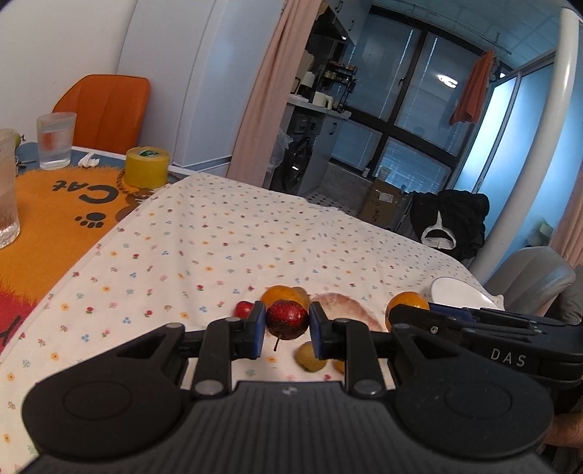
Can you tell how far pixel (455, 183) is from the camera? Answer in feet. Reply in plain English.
The distance from the camera to pixel (455, 183) is 7.3 feet.

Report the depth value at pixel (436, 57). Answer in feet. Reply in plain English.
The estimated depth of pixel (436, 57) from the camera is 6.5 feet.

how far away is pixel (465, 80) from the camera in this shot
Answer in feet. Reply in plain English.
From where the picture was taken, pixel (465, 80) is about 6.4 feet away.

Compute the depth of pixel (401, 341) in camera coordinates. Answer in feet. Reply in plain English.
Pixel (401, 341) is at a depth of 0.3 feet.

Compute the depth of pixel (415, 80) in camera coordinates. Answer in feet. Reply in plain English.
Seen from the camera, pixel (415, 80) lies at a depth of 7.1 feet.

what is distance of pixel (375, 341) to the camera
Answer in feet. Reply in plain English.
Relative to the camera, pixel (375, 341) sits at a depth of 0.3 feet.

